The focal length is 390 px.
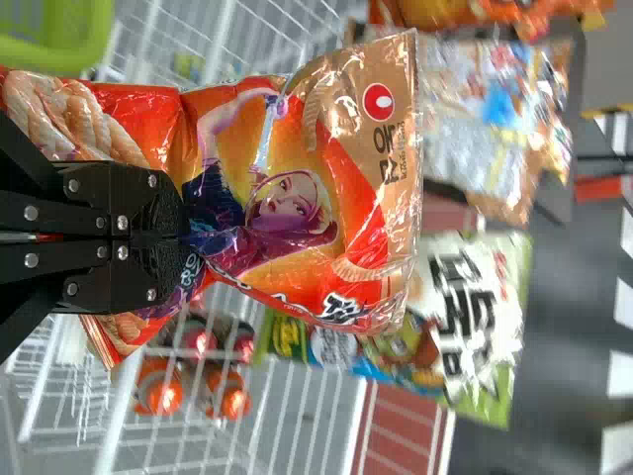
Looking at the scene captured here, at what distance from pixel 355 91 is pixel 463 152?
0.212 metres

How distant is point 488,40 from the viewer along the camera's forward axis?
1.269 ft

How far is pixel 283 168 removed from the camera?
0.545ft

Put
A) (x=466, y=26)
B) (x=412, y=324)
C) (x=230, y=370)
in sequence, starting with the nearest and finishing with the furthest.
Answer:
(x=412, y=324) → (x=466, y=26) → (x=230, y=370)

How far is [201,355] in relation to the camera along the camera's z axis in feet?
1.533

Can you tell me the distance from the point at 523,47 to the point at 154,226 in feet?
1.173

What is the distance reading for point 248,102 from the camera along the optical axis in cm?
16.8

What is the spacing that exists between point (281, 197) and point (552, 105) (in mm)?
314

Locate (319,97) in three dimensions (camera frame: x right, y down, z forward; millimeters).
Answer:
(0, -58, 163)

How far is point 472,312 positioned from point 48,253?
29.3 cm

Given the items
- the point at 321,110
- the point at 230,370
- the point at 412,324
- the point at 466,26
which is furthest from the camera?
the point at 230,370

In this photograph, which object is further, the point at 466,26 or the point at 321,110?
the point at 466,26

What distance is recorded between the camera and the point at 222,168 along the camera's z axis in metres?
0.166

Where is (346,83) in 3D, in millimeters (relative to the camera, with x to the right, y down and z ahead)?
(11, -64, 164)

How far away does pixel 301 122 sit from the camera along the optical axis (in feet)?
0.538

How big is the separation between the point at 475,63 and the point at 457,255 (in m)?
0.171

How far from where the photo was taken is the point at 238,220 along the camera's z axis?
17.0cm

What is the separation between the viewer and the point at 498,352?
32.0 cm

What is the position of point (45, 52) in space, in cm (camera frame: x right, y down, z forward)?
(-16.7, -11.1, 23.4)

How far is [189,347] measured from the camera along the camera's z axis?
46.4 centimetres

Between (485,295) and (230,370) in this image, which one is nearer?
(485,295)

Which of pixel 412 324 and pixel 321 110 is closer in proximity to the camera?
pixel 321 110

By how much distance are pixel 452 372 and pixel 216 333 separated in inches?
11.77
